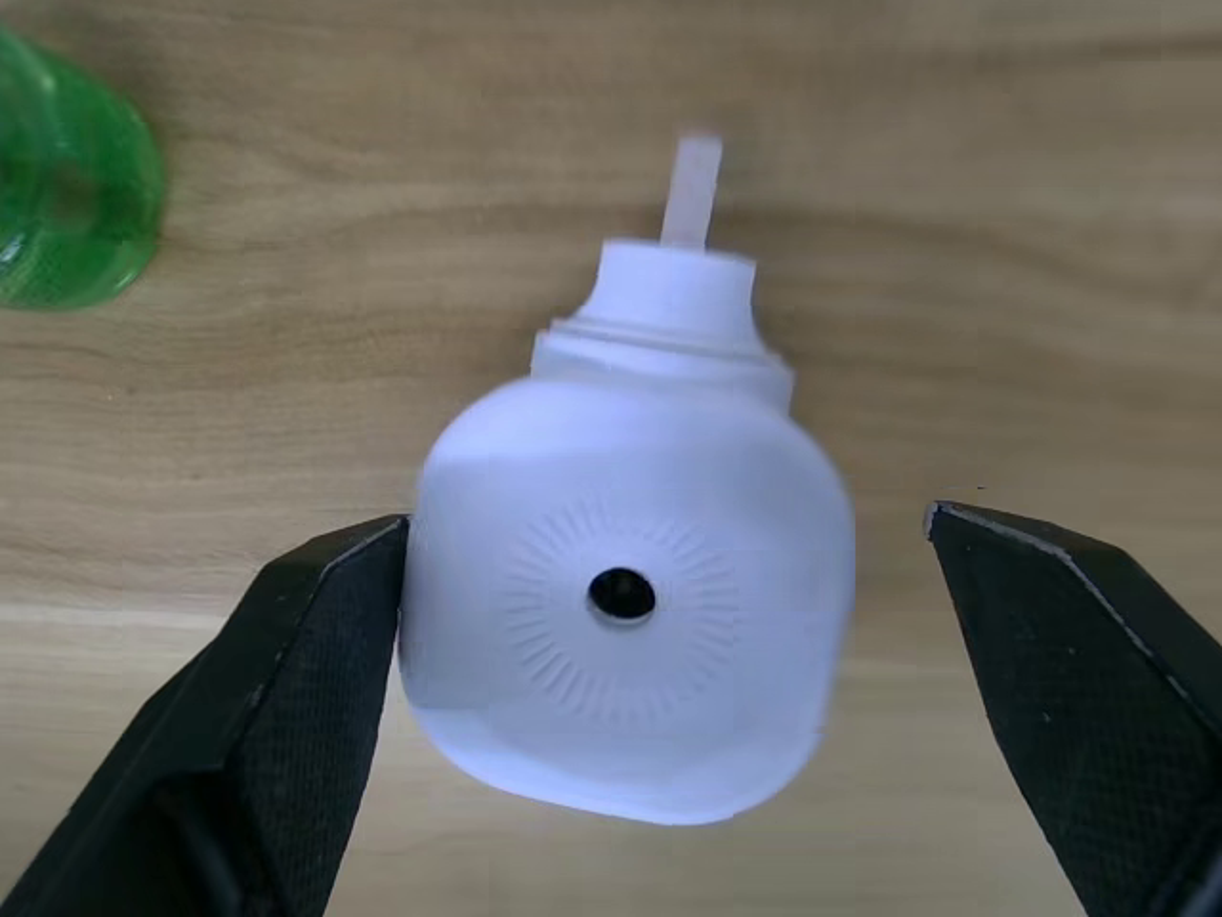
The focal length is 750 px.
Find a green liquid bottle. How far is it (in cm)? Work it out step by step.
Position in the image: (83, 180)
Edge pixels: (82, 71), (82, 306)
Size in pixels = 306 - 71 = 235 px
Physical size ≈ 3.6 cm
Depth = focal length × physical size / size in pixels = 750 × 3.6 / 235 = 11.5 cm
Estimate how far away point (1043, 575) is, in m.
0.077
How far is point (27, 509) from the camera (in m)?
0.134
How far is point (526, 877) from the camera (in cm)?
14.0
